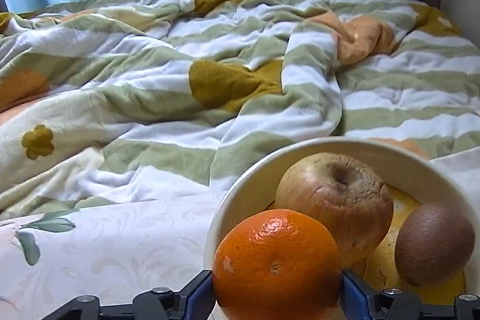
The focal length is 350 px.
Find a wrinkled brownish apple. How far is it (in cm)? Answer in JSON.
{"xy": [335, 190], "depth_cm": 18.6}
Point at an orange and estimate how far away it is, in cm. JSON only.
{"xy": [276, 271], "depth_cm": 12.2}
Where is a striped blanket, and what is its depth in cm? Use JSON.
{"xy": [156, 87], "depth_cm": 55.5}
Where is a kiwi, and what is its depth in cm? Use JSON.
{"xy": [435, 242], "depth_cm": 19.5}
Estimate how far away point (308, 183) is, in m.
0.189
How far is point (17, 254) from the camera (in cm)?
21.6
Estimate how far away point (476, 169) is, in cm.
30.4
